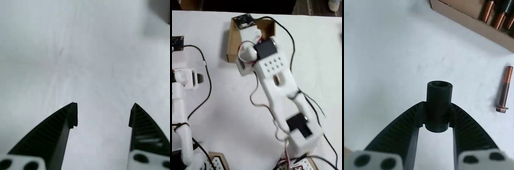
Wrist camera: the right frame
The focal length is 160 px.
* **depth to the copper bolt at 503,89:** 24 cm
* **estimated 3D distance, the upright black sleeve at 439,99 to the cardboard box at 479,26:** 14 cm
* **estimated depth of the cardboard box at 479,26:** 21 cm
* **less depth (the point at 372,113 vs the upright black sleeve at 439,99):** The upright black sleeve at 439,99
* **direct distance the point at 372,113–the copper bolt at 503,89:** 22 cm
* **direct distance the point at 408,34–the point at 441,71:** 8 cm
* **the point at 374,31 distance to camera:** 26 cm
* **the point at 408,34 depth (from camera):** 25 cm
